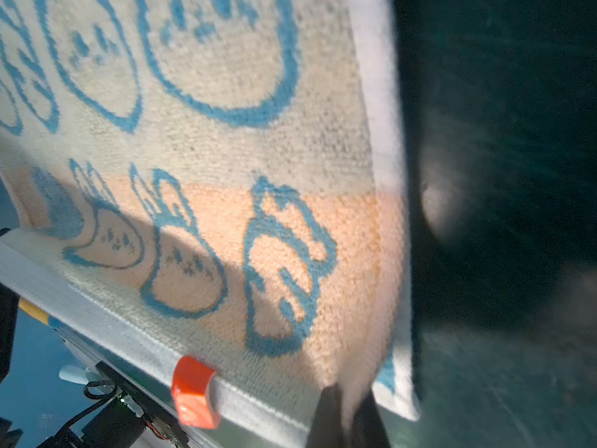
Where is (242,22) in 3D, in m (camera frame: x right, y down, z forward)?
(-0.012, -0.041, 0.072)

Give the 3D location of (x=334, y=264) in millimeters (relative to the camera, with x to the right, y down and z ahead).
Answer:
(11, 11, 96)

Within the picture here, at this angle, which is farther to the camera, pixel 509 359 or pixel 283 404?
pixel 283 404

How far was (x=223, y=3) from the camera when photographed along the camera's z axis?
0.239ft

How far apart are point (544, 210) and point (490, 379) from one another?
2.12 inches

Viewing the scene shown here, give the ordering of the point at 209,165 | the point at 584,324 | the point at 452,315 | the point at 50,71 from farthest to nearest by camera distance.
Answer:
the point at 50,71, the point at 209,165, the point at 452,315, the point at 584,324

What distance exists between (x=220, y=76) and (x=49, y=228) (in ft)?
0.614

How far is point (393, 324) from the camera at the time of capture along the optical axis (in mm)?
91

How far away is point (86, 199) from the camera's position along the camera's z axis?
17.7 cm

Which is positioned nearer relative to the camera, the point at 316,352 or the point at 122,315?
the point at 316,352

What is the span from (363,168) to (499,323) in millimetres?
51

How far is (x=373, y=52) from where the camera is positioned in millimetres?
62

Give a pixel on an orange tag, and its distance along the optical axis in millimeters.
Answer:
(193, 398), 124 millimeters

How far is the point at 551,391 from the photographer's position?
7.8cm

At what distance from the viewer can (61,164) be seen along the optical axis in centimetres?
17.5

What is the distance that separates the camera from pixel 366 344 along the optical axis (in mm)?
99

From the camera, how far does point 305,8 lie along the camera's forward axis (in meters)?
0.063

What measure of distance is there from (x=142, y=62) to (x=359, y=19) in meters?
0.069
